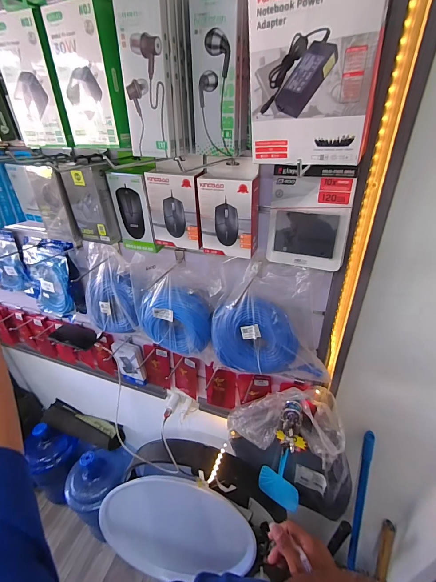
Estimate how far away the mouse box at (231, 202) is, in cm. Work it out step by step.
Edges: (238, 157), (238, 257)
Real span: about 18.2 cm
Span in pixels = 257 - 157 = 100 px
Focal length: about 290 px
Distance = focal length * real span / span in pixels = 290 * 18.2 / 100 = 52.8 cm
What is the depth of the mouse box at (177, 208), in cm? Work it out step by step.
Edges: (187, 155), (184, 249)
Real span: about 18.1 cm
Span in pixels = sqrt((187 - 184)^2 + (249 - 155)^2) = 94 px
Distance = focal length * real span / span in pixels = 290 * 18.1 / 94 = 55.8 cm
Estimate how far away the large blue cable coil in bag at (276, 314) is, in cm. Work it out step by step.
Edges: (269, 262), (269, 375)
Real span: about 23.8 cm
Span in pixels = 375 - 262 = 113 px
Distance = focal length * real span / span in pixels = 290 * 23.8 / 113 = 61.1 cm
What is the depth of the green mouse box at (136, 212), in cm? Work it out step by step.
Edges: (143, 162), (149, 252)
Real span: about 18.3 cm
Span in pixels = sqrt((149 - 143)^2 + (252 - 162)^2) = 90 px
Distance = focal length * real span / span in pixels = 290 * 18.3 / 90 = 59.0 cm
